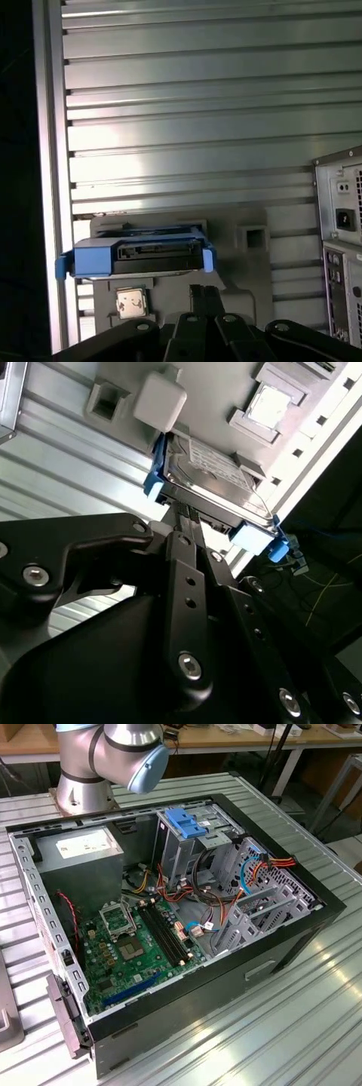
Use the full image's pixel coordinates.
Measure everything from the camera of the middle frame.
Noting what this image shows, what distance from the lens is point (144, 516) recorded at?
1.307 feet

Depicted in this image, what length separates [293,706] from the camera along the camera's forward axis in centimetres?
6.9

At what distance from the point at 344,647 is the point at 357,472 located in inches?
42.93

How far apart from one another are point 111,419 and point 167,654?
0.275 meters

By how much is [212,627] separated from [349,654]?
2.040m

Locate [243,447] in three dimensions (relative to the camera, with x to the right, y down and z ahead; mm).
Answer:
(70, -108, 339)

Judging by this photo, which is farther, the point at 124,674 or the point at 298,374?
the point at 298,374

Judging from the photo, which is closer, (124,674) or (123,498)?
(124,674)

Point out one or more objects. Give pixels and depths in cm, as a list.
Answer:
- disk (214, 467): 26.7 cm
- grey fixture plate (225, 393): 30.8 cm

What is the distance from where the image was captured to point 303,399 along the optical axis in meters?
0.303

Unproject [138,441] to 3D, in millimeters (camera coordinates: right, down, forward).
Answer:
(-49, -117, 339)

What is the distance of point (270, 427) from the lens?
12.46 inches

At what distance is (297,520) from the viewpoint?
134.8 cm

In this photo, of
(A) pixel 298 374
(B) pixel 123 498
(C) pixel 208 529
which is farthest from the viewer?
(C) pixel 208 529

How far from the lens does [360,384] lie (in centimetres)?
31.3

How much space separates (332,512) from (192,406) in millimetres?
1187

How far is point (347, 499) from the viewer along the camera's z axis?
50.35 inches

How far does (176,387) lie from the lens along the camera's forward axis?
183 millimetres
